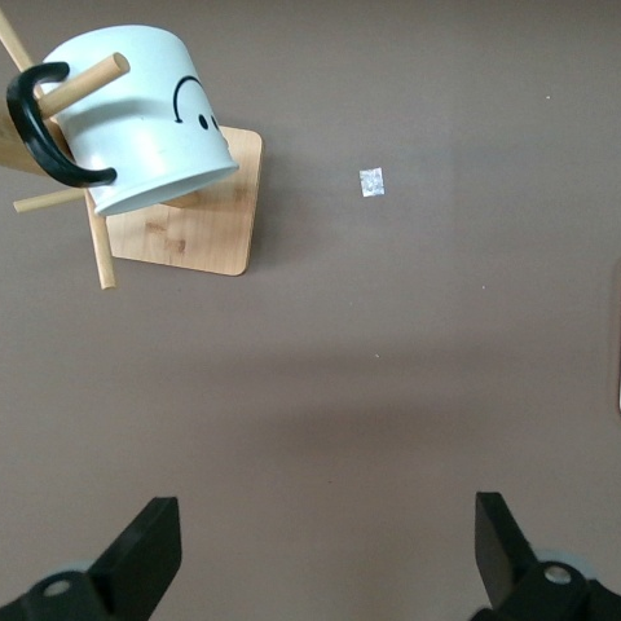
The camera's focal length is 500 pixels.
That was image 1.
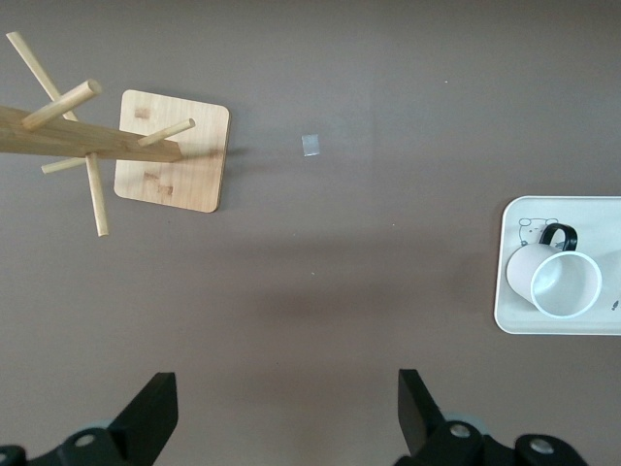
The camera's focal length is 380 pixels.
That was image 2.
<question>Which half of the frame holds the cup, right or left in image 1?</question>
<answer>left</answer>
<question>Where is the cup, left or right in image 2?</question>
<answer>right</answer>
